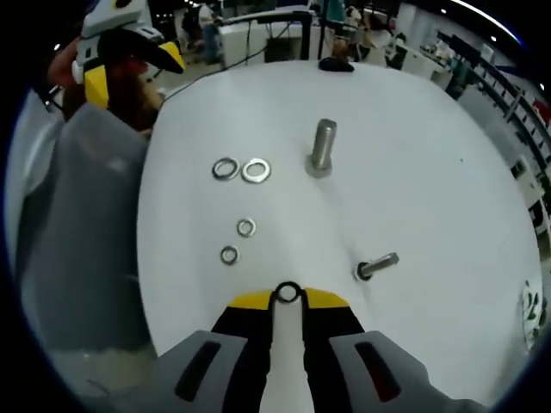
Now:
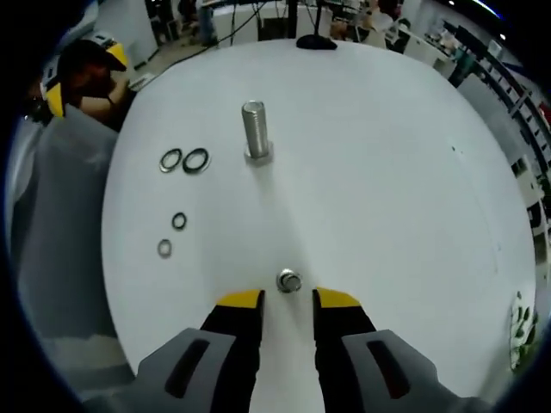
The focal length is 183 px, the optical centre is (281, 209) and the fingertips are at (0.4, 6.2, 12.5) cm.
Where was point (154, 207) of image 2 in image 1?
[214, 213]
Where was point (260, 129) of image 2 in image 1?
[329, 144]
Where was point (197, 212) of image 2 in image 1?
[263, 220]
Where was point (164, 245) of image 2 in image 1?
[228, 253]
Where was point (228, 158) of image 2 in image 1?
[288, 169]
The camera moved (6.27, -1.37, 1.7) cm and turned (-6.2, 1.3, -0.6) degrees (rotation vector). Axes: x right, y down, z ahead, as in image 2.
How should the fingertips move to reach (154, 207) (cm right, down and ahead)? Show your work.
Same point in image 1: (214, 213)
Lens distortion: too large to triangulate
Estimated depth ≈ 16.9 cm
Right of the camera ≈ -14.3 cm
Down from the camera ≈ -0.2 cm
Offset = (right, down, depth) − fingertips = (-14.3, -0.2, 16.9) − (0.4, 6.2, 12.5) = (-14.7, -6.4, 4.4) cm
Between the fingers? no
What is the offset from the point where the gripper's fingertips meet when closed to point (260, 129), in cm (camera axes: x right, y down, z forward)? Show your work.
Same point in image 1: (329, 144)
Lens distortion: too large to triangulate
Estimated depth ≈ 14.6 cm
Right of the camera ≈ -1.8 cm
Down from the camera ≈ -6.9 cm
Offset = (right, down, depth) − fingertips = (-1.8, -6.9, 14.6) − (0.4, 6.2, 12.5) = (-2.2, -13.1, 2.1) cm
Between the fingers? no
